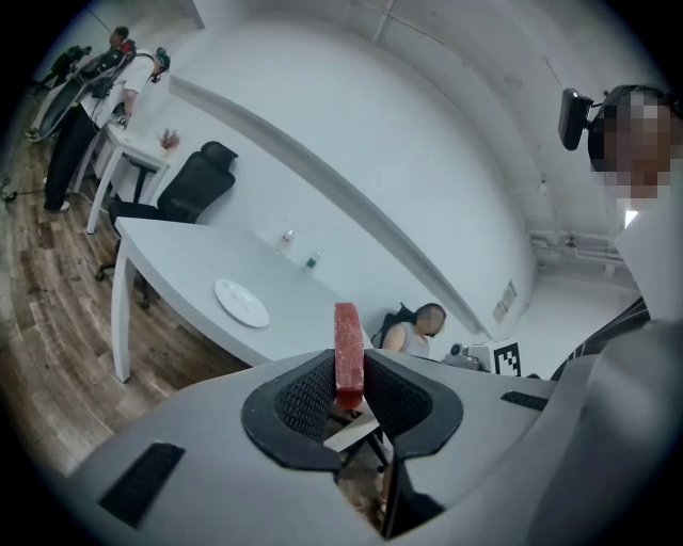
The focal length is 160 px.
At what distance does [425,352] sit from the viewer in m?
1.06

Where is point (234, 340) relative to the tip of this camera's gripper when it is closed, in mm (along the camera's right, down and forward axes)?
(-227, 83, 161)

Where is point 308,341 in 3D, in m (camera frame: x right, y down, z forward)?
(-0.105, 0.206, 0.451)

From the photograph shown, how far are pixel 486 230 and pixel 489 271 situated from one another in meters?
0.46

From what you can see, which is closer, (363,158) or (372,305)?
(363,158)

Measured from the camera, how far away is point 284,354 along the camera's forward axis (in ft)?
1.09

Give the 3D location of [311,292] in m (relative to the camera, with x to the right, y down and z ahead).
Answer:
(-0.185, 0.113, 0.879)

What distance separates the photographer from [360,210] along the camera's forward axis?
4.035 ft

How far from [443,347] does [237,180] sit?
2.70 m

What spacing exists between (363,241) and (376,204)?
314mm

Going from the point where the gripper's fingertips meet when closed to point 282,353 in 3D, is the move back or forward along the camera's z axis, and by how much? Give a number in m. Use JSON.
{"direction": "forward", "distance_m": 0.220}

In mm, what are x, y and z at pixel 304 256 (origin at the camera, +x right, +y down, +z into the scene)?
(-308, -125, 1228)

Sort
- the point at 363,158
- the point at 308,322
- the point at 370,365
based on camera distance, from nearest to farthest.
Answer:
the point at 370,365 → the point at 308,322 → the point at 363,158

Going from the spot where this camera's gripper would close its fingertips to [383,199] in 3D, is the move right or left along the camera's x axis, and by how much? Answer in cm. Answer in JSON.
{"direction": "right", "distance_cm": 27.8}

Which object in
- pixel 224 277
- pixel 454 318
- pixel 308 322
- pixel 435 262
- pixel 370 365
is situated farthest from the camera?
pixel 454 318

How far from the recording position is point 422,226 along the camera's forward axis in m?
1.19

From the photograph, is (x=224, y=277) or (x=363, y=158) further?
(x=363, y=158)

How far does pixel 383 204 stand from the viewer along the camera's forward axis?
3.626 ft

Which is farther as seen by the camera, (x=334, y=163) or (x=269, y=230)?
(x=269, y=230)

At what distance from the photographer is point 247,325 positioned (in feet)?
1.07

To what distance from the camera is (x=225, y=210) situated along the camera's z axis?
104.9 cm

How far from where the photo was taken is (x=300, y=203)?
1145mm

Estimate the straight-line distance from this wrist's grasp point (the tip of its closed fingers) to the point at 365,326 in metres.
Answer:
1.42

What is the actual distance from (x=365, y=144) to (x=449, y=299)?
1682 millimetres

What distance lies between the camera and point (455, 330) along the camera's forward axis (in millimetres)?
1678

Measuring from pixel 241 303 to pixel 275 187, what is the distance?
1.06 meters

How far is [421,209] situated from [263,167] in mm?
1278
